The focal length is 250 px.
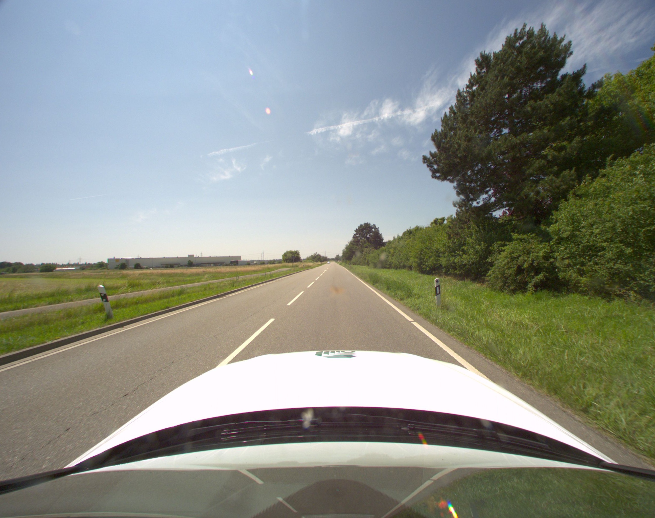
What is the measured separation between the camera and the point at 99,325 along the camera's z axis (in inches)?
256

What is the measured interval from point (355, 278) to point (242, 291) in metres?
9.94

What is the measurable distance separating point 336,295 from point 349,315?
3.84 metres

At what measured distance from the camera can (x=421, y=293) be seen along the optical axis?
962 centimetres

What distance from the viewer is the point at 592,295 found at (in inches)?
266

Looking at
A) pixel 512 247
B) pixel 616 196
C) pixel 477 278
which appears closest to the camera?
pixel 616 196

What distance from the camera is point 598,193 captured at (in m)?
7.68

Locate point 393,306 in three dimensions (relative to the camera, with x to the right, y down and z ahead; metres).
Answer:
(1.98, 1.56, 7.90)

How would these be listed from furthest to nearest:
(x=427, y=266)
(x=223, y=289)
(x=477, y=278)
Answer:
(x=427, y=266) → (x=223, y=289) → (x=477, y=278)

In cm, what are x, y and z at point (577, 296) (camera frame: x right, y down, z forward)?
(692, 108, 693)

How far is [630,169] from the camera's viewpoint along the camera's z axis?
7593 mm

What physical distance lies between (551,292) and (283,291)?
36.2ft

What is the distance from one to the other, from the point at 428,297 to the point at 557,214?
4.75 metres

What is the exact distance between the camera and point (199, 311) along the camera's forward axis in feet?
27.5

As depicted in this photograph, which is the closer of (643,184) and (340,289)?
(643,184)

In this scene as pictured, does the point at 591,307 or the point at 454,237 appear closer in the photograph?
the point at 591,307

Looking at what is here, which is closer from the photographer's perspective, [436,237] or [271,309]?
[271,309]

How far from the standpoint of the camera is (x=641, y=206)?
5.50m

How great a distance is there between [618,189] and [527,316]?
4804 mm

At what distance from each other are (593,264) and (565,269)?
2.31 feet

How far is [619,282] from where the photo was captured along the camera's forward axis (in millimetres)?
6605

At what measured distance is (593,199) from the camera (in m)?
7.47

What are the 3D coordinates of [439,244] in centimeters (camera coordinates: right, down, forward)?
(672, -78, 1539)
